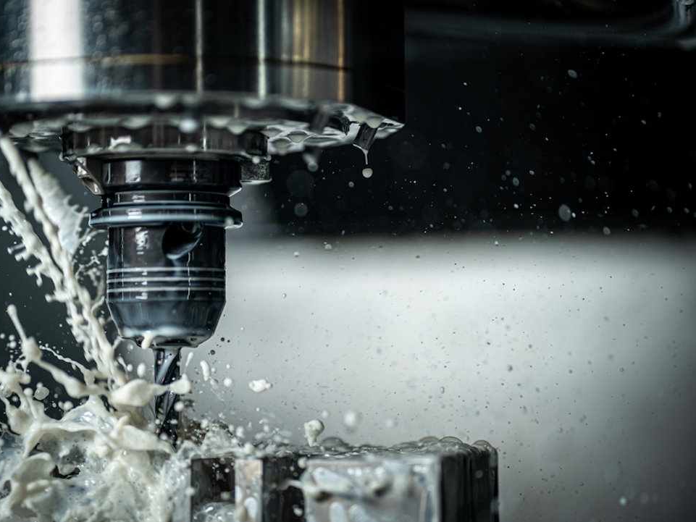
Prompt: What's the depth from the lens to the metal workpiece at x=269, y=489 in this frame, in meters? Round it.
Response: Around 0.52 meters.

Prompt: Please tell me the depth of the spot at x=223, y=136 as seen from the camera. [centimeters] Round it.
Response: 54 centimeters, roughly.

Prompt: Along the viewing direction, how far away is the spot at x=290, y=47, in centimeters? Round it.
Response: 50 centimeters from the camera.

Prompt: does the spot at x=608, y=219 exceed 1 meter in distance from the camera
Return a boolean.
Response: false

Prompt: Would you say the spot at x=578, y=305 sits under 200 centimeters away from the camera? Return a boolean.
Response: true

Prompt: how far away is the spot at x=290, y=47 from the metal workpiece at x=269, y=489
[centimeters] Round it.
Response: Just about 19 centimeters.

